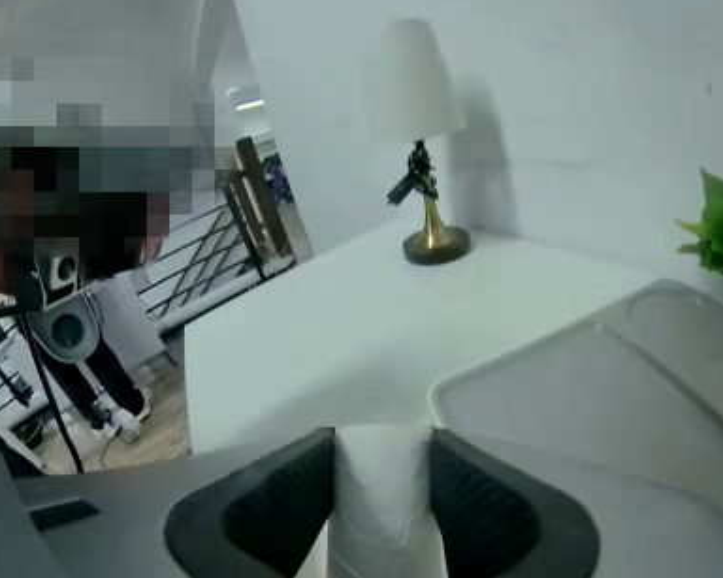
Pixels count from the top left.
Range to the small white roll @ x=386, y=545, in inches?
Close to 3.1 inches.
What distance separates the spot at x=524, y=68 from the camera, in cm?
Approximately 33.2 centimetres.
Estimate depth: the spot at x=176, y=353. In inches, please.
I'd estimate 75.7 inches.
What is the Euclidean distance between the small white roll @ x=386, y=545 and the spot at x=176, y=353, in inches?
~92.6 inches
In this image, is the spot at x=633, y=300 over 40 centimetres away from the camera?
nope
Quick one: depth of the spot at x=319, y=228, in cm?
I'd say 141.1 centimetres.
